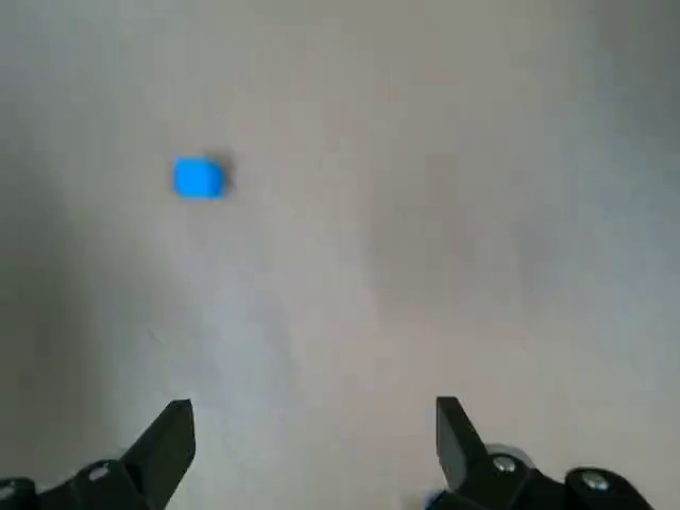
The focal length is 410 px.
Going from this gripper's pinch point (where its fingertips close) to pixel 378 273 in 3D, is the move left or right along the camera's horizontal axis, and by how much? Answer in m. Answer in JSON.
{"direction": "right", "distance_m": 0.031}

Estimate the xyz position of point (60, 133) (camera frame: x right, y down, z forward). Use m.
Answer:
(-0.190, -0.084, 0.276)

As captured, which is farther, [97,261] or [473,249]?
[97,261]

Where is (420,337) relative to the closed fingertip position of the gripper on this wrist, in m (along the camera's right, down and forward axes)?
(0.057, -0.006, 0.095)

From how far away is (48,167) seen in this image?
0.911ft

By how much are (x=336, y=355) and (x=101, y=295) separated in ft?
0.54

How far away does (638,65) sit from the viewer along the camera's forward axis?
22.4cm

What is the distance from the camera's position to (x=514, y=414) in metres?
0.25

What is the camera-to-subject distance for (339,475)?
0.831ft

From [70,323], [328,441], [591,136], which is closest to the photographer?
[591,136]

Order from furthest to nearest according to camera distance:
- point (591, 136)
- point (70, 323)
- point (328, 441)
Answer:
point (70, 323)
point (328, 441)
point (591, 136)

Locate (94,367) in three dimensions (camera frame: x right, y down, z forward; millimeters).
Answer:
(-167, 74, 275)

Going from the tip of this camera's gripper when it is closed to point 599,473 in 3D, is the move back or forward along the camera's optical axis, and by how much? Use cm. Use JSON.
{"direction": "back", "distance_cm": 6.6}

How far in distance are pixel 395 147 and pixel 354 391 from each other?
15.1 cm

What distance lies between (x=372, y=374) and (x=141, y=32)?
0.27m

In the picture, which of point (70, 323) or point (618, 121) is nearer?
point (618, 121)

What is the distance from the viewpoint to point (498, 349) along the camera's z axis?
0.25 meters

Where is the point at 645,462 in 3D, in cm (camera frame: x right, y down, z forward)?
(17.2, 11.7, 23.2)

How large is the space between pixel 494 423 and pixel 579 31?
0.751 feet

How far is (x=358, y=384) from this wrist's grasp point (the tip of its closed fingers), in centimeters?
10.1

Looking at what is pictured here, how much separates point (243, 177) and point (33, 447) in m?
0.24

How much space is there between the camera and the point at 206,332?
262mm

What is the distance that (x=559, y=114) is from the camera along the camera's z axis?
22.9cm

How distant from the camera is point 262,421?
25.9 centimetres

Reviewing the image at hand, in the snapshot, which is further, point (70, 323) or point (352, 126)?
point (70, 323)

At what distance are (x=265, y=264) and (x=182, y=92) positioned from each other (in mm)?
124

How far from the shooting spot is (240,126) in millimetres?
261
